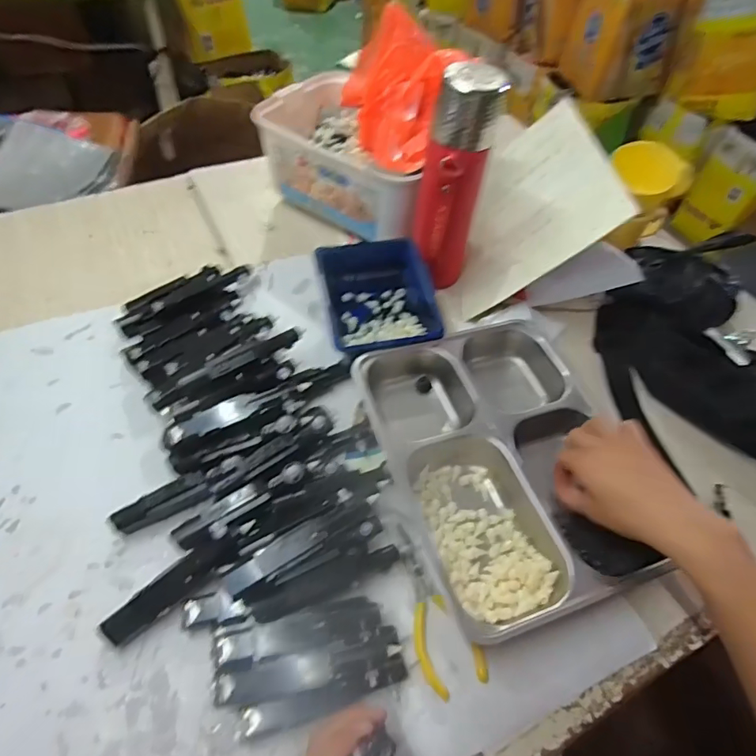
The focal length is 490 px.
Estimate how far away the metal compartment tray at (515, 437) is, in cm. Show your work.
Edges: (448, 335), (571, 613)
Actual size ≈ 28.7 cm
Size in pixels = √((571 - 448)² + (613 - 335)²) = 304 px
Depth = focal length · actual size / size in pixels = 490 · 28.7 / 304 = 46.3 cm
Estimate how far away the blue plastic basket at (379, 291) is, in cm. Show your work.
Edges: (367, 242), (392, 348)
Actual size ≈ 12.3 cm
Size in pixels = √((392 - 367)² + (348 - 242)²) = 109 px
Depth = focal length · actual size / size in pixels = 490 · 12.3 / 109 = 55.3 cm
